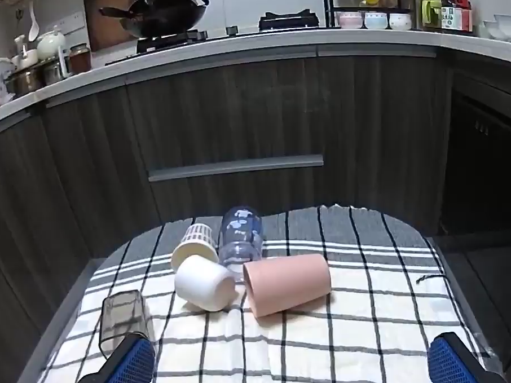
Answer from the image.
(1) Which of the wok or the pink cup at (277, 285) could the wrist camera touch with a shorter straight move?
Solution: The pink cup
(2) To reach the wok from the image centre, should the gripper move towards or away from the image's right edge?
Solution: Away from
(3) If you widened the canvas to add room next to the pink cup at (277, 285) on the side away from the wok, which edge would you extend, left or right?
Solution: Right
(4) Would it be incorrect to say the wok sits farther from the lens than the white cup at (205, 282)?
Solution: No
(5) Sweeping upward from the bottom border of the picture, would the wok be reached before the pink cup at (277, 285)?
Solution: No
